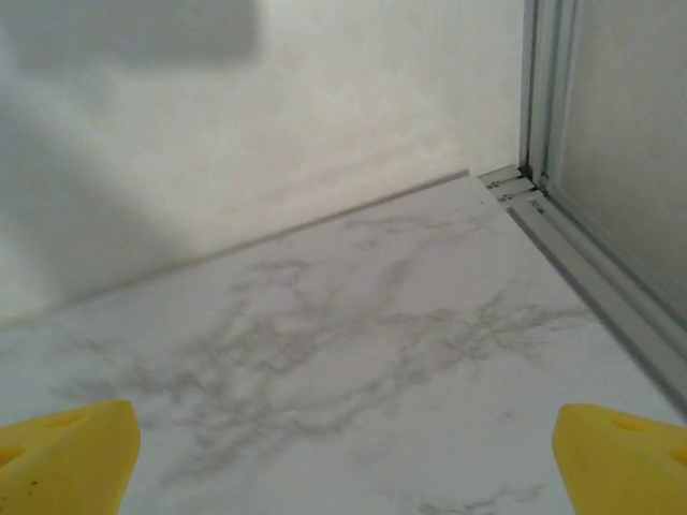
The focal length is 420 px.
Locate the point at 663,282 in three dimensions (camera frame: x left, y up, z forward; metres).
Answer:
(-0.287, -0.019, 0.374)

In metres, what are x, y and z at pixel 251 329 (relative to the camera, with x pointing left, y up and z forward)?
(0.093, -0.070, 0.429)

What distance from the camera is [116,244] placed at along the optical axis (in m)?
0.49

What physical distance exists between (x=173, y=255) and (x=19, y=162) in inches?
7.01

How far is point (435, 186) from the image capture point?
1.746ft

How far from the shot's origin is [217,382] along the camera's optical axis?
39.3cm

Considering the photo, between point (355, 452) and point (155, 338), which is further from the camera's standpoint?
point (155, 338)

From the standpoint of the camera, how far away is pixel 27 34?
0.34m

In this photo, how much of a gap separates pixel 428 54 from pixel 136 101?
11.38 inches

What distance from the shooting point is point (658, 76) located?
324mm

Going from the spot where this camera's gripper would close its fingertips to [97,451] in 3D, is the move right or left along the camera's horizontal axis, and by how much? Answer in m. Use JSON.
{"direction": "left", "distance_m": 0.048}

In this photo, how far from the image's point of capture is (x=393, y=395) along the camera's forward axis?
0.34 m

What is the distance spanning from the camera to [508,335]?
355mm

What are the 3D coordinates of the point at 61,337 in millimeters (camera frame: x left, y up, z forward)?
(330, -90, 490)

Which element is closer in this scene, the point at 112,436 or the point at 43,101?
the point at 112,436

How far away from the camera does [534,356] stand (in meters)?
0.34

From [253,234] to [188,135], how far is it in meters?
0.14

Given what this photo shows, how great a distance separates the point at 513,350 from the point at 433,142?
0.859 ft

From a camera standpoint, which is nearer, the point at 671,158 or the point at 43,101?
the point at 671,158

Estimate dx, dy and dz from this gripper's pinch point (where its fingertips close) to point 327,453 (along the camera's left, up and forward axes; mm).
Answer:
(12, -111, 228)

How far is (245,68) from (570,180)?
0.37 m

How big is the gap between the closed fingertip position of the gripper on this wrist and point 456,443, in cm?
24.6

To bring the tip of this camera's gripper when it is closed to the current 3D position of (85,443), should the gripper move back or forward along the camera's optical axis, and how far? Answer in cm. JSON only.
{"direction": "back", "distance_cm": 1.7}

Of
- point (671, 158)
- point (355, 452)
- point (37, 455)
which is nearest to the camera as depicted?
point (37, 455)

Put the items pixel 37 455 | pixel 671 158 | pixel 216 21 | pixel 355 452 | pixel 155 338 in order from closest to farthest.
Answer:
pixel 37 455 < pixel 355 452 < pixel 671 158 < pixel 216 21 < pixel 155 338

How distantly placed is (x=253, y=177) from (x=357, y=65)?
162 millimetres

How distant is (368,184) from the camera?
513mm
